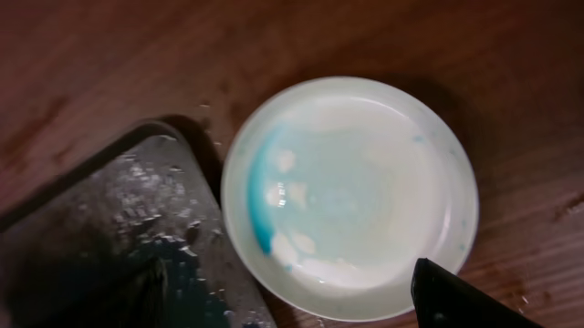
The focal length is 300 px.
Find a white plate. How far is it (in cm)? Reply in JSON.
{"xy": [351, 197], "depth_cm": 24.1}
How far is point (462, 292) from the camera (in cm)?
7.0
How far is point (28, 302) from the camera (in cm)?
36.2
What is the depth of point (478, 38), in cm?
20.9
